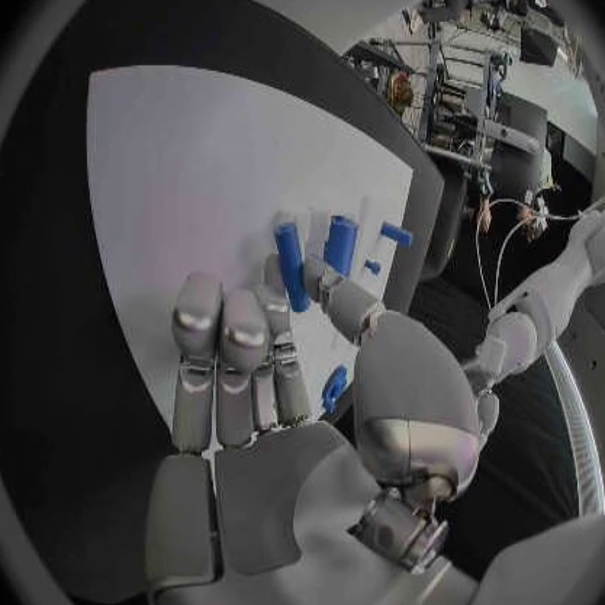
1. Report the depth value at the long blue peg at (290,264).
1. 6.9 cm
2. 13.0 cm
2
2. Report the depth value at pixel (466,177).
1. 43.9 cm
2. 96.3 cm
2
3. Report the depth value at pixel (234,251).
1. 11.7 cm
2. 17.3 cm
1
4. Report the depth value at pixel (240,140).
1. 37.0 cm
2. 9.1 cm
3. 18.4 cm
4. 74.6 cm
2
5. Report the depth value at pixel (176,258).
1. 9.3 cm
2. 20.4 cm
1
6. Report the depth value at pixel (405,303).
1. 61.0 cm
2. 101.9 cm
1
